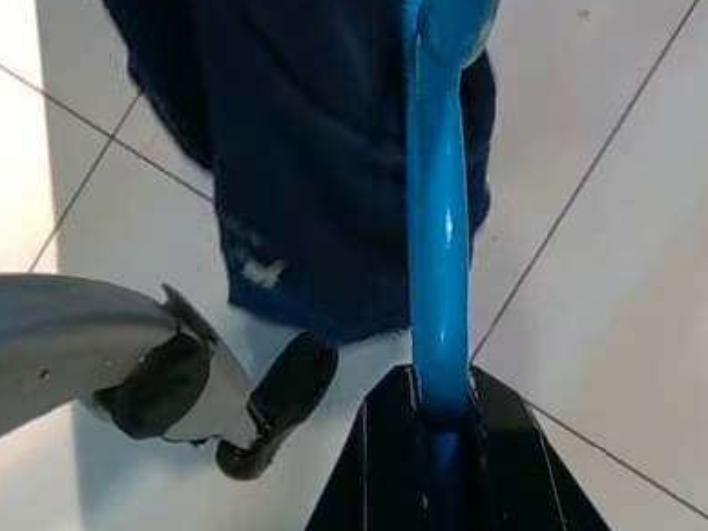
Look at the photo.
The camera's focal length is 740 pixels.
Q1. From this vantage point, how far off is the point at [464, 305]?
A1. The point at [464, 305] sits about 9.4 cm away.

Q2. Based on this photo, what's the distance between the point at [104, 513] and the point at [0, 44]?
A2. 67.9 cm

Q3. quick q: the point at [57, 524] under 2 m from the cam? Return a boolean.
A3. true

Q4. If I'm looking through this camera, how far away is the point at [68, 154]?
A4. It's about 102.5 cm away.

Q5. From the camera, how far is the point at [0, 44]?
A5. That's 108.7 cm.

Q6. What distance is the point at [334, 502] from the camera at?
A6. Roughly 7.8 cm from the viewpoint.

